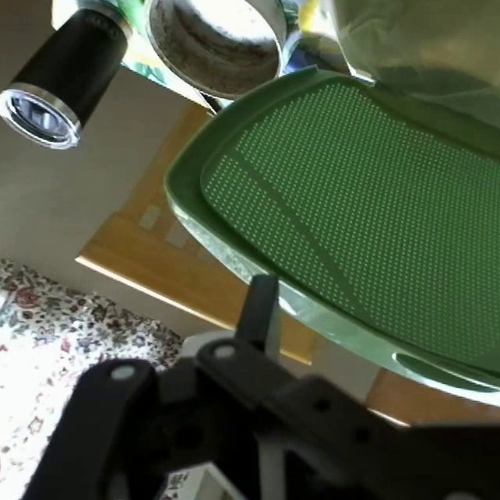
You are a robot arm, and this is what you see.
Since the black cylinder won't move, the lid must go to the left in the image to meet it.
the black cylinder is the destination; in depth from the camera, the lid goes farther
In this shot, the vertical image direction of the lid with respect to the black cylinder is down.
